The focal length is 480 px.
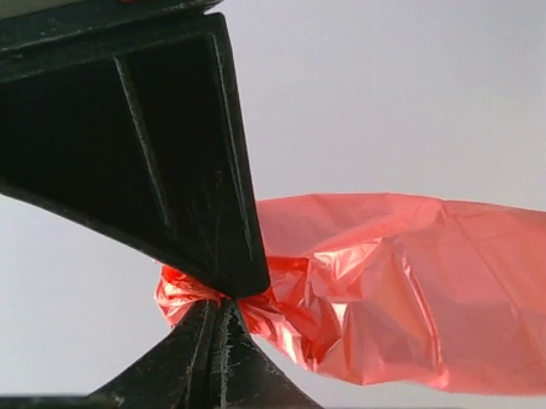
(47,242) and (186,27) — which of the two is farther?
(47,242)

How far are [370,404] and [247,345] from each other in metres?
0.528

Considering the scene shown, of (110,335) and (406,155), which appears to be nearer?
(110,335)

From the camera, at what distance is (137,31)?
0.098 m

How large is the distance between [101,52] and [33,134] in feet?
0.094

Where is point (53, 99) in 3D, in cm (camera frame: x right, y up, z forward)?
(-5.0, 2.4, 10.8)

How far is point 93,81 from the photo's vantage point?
0.357 feet

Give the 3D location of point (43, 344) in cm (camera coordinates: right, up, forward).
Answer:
(-27.3, -16.6, 54.6)

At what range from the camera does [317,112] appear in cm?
59.9

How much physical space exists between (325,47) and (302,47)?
0.029 m

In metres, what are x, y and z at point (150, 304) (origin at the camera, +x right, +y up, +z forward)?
(-0.145, -0.119, 0.557)

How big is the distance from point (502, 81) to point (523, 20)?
82mm

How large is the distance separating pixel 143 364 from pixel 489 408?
598 mm

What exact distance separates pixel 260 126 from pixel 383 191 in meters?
0.169

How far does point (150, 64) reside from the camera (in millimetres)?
109

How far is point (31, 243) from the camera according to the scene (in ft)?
1.816

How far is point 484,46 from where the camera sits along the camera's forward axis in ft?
2.010

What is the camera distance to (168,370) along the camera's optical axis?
8.7 centimetres

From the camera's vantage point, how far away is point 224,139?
12.1 centimetres

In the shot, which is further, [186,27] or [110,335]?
[110,335]

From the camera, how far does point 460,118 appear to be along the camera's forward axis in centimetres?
60.4
